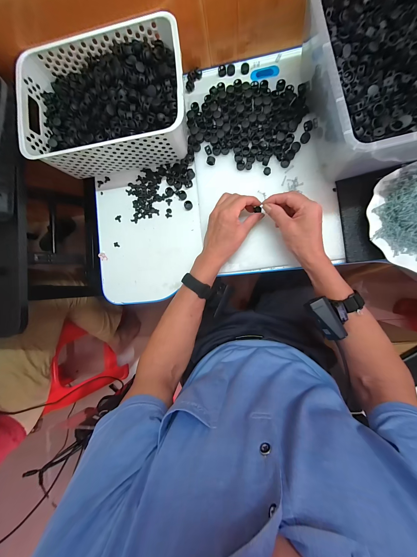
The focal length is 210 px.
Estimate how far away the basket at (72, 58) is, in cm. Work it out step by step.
Edges: (16, 95), (184, 95)
Real span ≈ 33.2 cm
Span in pixels = 184 - 16 = 168 px
Depth = focal length * real span / span in pixels = 210 * 33.2 / 168 = 41.5 cm
